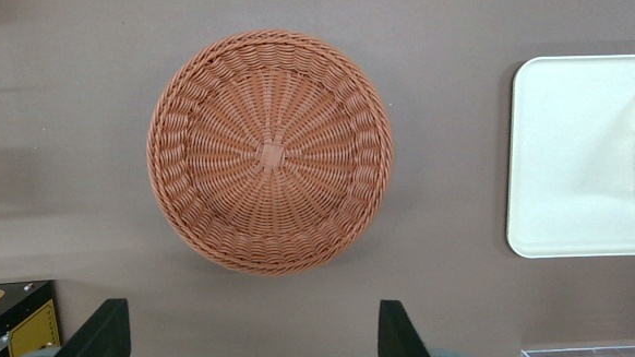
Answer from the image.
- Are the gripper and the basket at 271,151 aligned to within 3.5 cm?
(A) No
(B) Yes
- (B)
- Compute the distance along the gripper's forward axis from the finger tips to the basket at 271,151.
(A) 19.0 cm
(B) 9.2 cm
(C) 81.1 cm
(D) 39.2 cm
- (D)
